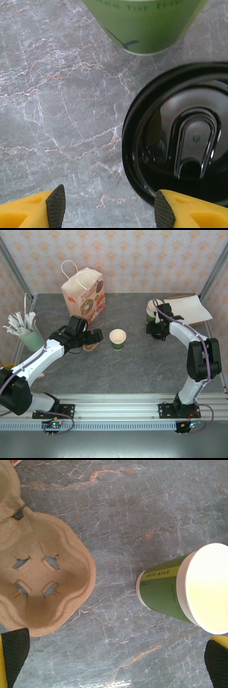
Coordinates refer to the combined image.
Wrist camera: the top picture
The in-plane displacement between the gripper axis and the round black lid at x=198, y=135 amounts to 0.05m right and 0.01m up.
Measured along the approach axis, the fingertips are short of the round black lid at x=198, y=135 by 0.04m.
